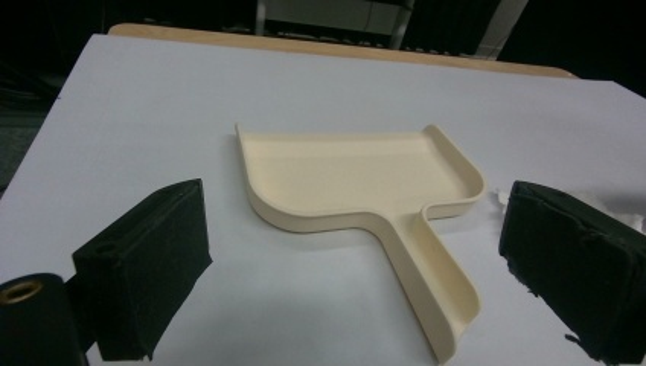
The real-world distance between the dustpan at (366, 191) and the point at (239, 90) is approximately 0.157 metres.
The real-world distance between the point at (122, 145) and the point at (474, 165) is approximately 0.254 metres.
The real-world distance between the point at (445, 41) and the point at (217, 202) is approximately 2.544 metres.
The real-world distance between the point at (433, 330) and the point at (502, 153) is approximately 0.221 metres.
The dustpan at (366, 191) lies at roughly 0.232 metres from the camera.
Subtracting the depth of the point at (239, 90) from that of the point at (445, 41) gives 2.032 metres.
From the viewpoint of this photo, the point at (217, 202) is 0.202 metres away.
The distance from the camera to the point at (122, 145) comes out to 0.221 metres.
